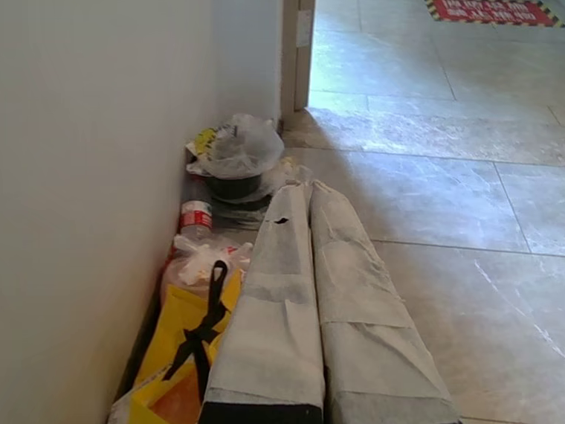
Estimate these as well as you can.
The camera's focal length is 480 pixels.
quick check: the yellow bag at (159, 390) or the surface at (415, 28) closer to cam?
yellow bag at (159, 390)

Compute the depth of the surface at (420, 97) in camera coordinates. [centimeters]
171

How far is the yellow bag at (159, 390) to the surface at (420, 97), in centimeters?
143

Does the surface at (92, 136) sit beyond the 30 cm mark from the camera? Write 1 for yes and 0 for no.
1

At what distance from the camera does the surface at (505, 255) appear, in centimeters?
111

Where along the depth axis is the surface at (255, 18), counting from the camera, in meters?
1.21

